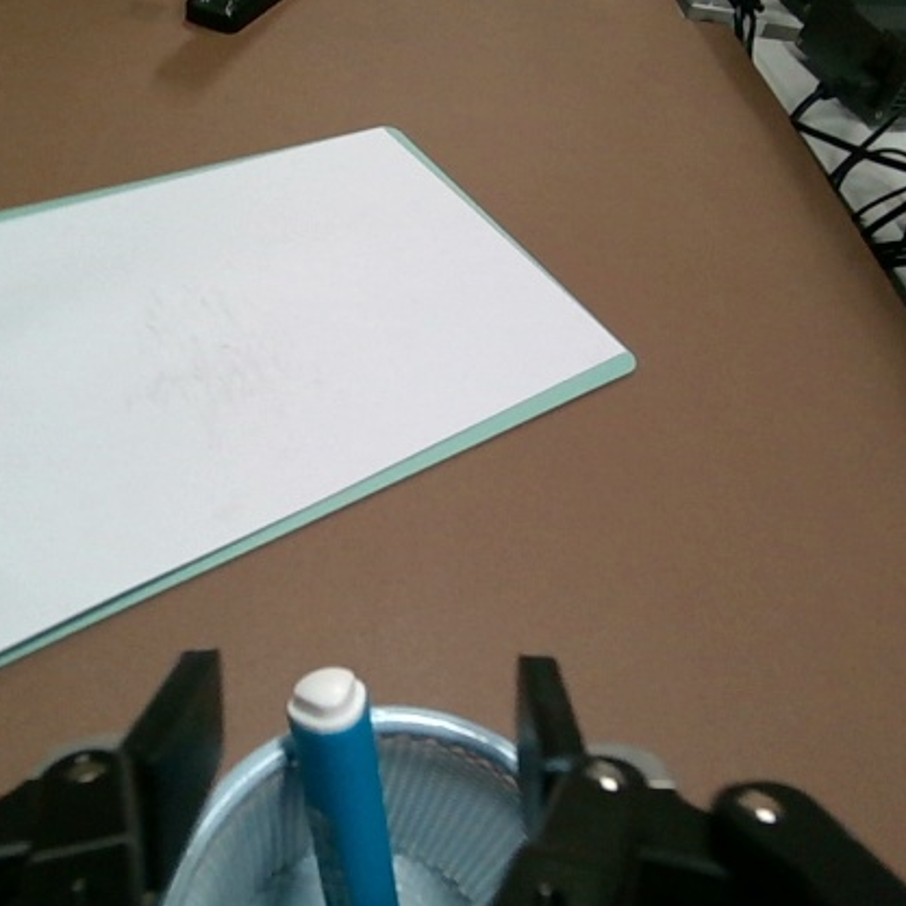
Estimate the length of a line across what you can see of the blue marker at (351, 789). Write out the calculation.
Real span ≈ 1.4 cm
Endpoints: (307, 797), (380, 785)
Span in the image = √((380 - 307)² + (797 - 785)²) = 74 px
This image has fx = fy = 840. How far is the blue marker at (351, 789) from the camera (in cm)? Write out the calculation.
Distance = focal length × real span / span in the image = 840 × 1.4 / 74 = 15.9 cm
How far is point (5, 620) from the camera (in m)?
0.270
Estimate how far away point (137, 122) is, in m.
0.471
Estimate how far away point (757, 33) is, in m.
0.719
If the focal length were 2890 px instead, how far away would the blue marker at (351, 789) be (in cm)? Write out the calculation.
Distance = focal length × real span / span in the image = 2890 × 1.4 / 74 = 54.7 cm
